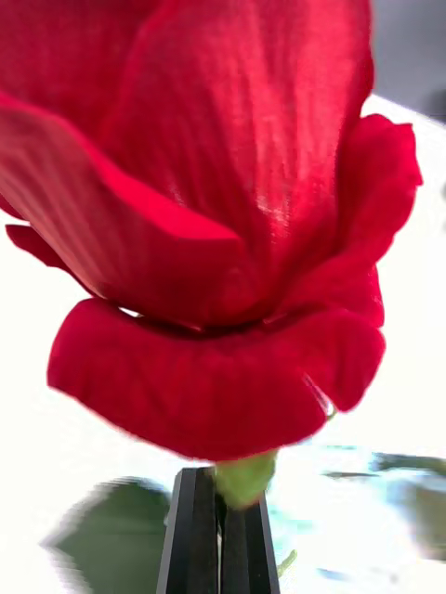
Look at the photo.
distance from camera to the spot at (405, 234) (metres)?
The spot at (405, 234) sits 0.432 m from the camera.

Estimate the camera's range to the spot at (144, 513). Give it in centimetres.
The spot at (144, 513) sits 26.6 cm from the camera.

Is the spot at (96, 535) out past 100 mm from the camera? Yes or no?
yes

